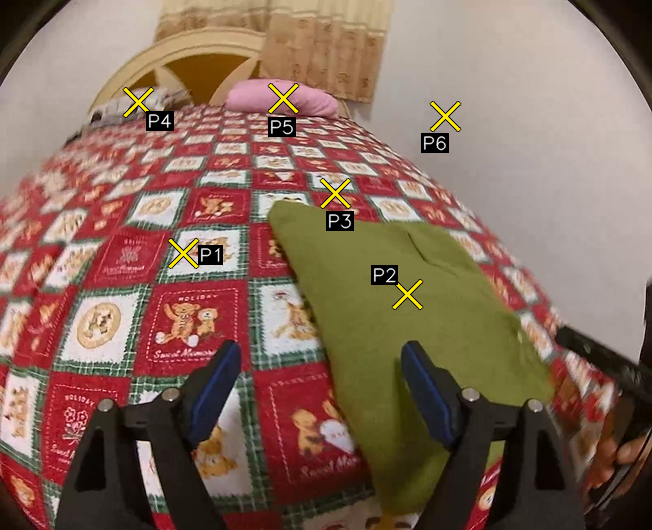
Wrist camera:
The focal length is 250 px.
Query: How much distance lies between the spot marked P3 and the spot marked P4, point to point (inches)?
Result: 48.5 in
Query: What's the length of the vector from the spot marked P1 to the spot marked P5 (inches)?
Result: 39.8 in
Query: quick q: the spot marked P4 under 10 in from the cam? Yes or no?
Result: no
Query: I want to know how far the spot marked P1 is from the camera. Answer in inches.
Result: 9.4 in
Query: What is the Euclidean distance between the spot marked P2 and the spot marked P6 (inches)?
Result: 71.0 in
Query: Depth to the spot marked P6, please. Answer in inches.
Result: 51.8 in
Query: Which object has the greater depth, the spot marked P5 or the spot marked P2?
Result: the spot marked P5
